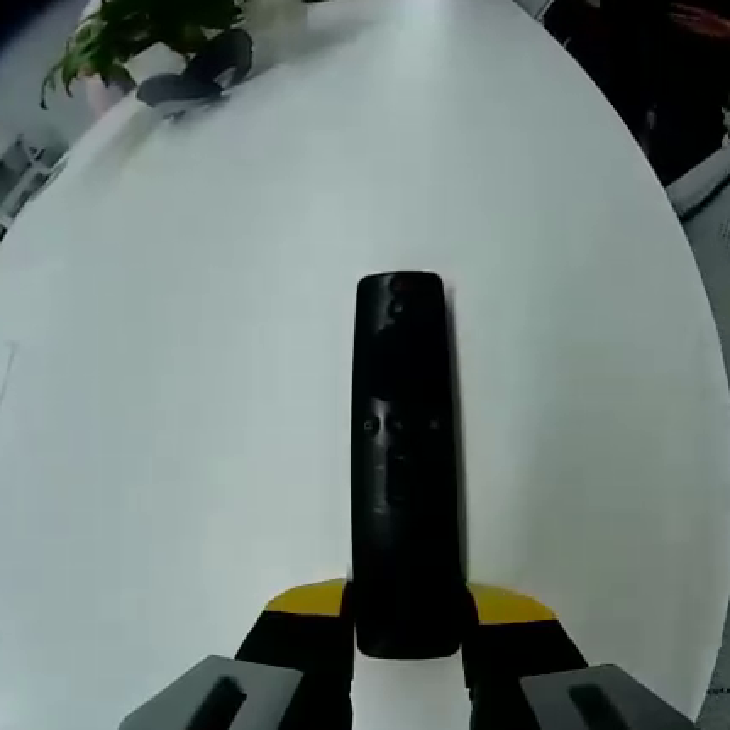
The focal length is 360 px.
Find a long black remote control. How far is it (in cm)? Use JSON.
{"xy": [409, 591], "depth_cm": 10.7}
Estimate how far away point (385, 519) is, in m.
0.11
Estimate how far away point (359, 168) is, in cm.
19.3
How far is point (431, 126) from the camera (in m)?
0.20
